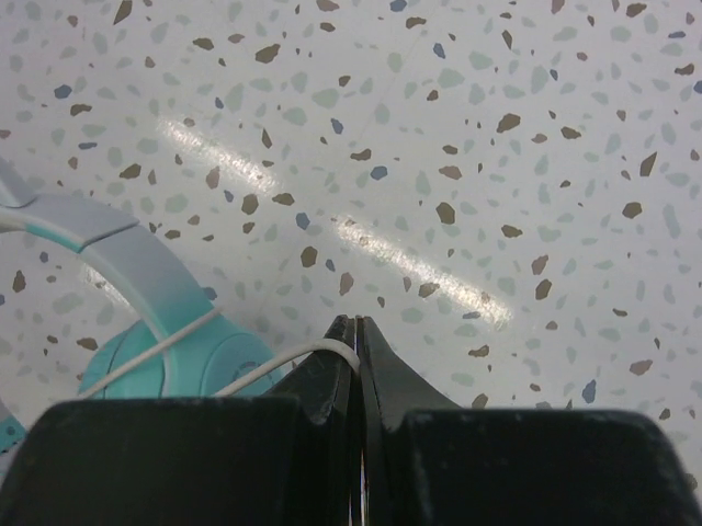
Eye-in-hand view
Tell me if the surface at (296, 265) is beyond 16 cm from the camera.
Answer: Yes
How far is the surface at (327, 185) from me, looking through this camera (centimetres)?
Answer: It's roughly 39.0 cm from the lens.
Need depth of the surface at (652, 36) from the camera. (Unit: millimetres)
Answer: It's about 401 mm away.
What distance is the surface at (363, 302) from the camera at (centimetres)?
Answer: It's roughly 38.9 cm from the lens.
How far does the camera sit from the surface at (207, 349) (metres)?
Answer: It's roughly 0.168 m from the lens.
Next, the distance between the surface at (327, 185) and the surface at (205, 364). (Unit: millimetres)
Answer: I'd say 254 mm.
